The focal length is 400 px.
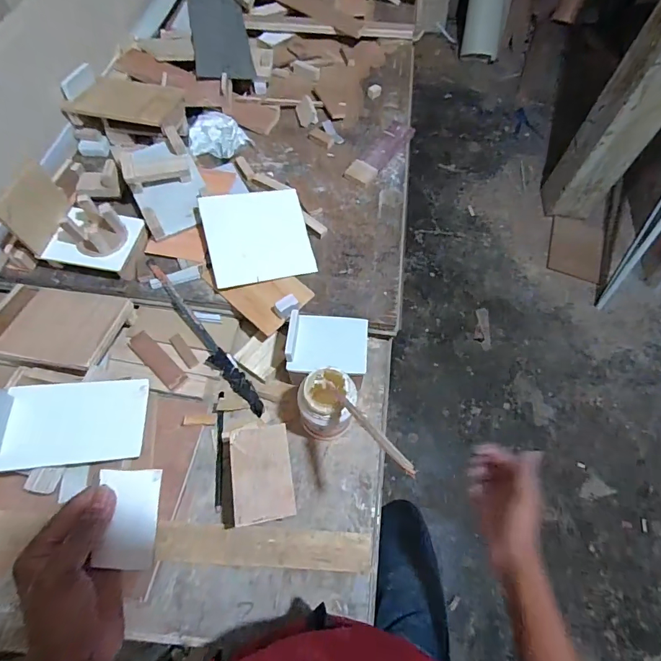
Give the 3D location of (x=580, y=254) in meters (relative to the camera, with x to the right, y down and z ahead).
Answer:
(1.155, -0.353, 1.783)

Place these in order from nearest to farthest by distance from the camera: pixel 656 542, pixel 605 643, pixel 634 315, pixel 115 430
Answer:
pixel 115 430
pixel 605 643
pixel 656 542
pixel 634 315

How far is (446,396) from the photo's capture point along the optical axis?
150.0cm

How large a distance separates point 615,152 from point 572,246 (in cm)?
41.4

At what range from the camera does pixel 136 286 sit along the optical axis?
2.199ft

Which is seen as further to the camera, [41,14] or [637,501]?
[637,501]

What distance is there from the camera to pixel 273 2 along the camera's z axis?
3.250ft

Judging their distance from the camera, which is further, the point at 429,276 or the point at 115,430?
the point at 429,276

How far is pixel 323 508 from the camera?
0.58 meters

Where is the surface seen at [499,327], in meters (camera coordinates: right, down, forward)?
(0.700, -0.016, 1.620)

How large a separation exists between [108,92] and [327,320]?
1.952 feet

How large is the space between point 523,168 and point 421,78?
856 mm

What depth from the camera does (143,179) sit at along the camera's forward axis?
666mm

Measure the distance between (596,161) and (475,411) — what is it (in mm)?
1177

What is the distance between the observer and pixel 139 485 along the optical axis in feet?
1.06

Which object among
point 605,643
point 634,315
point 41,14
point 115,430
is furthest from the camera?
point 634,315

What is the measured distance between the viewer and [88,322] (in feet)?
2.03

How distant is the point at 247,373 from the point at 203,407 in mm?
82

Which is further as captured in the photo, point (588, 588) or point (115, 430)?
point (588, 588)

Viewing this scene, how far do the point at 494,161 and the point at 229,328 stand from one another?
1.96 m

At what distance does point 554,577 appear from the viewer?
124.6 cm

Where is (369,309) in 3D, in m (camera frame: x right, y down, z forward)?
(0.065, -0.035, 0.652)

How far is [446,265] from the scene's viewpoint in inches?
68.73
